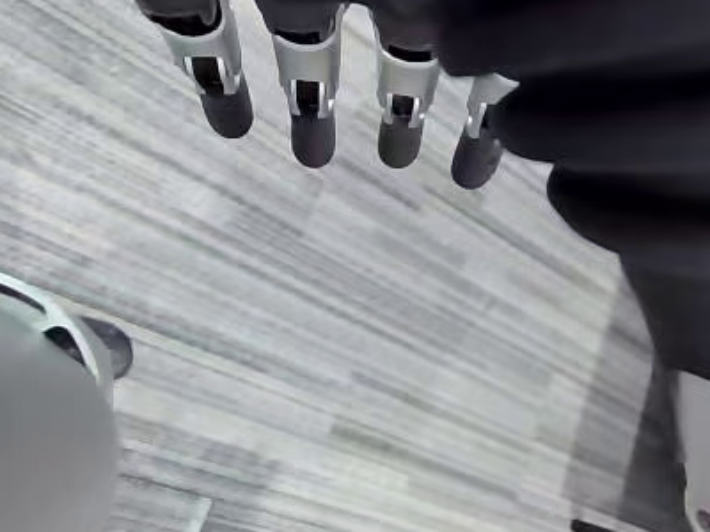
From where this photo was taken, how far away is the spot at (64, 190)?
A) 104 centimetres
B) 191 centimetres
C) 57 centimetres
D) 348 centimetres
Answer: C) 57 centimetres
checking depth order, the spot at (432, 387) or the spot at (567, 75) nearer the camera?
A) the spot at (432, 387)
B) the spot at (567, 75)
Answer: B) the spot at (567, 75)
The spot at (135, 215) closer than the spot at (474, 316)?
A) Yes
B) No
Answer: A) Yes
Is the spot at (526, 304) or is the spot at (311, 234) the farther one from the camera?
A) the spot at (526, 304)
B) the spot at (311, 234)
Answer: A) the spot at (526, 304)
